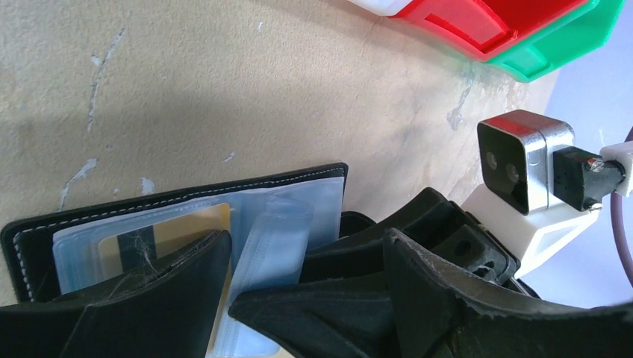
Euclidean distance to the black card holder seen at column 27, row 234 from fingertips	0.099 m
